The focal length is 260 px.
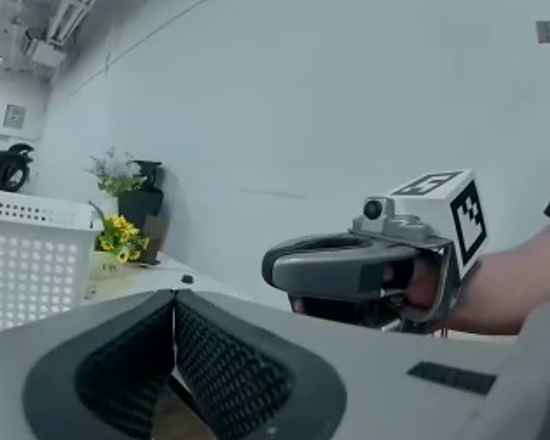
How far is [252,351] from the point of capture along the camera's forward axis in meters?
0.076

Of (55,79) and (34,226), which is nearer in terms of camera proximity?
(34,226)

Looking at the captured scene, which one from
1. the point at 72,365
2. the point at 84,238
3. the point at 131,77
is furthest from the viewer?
the point at 131,77

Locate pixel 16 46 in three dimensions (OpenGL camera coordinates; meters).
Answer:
(-4.219, 2.905, -2.348)

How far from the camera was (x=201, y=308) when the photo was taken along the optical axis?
9.9 cm

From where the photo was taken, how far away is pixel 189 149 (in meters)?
1.255

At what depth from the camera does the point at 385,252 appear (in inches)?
7.79

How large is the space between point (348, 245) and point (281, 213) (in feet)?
2.418

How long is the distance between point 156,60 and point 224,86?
80.5 cm

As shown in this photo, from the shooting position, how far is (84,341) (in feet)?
0.198

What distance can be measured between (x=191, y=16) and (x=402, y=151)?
4.657 feet

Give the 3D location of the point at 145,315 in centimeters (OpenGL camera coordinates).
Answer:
(-4.4, -3.7, -8.8)

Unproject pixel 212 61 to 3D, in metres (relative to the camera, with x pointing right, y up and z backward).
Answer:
(-0.275, 0.801, -1.165)

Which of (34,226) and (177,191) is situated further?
(177,191)

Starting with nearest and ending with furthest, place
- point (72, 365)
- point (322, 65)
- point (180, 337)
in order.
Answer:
point (72, 365)
point (180, 337)
point (322, 65)

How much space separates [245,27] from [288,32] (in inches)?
10.50

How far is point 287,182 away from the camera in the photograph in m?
0.969

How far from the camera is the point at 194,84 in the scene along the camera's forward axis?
4.069 ft

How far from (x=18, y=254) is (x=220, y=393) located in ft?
1.101

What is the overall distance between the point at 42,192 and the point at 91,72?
2.701 metres

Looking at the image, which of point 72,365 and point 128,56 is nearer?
point 72,365

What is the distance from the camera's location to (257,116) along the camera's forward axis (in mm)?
1032

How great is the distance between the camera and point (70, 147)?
99.57 inches
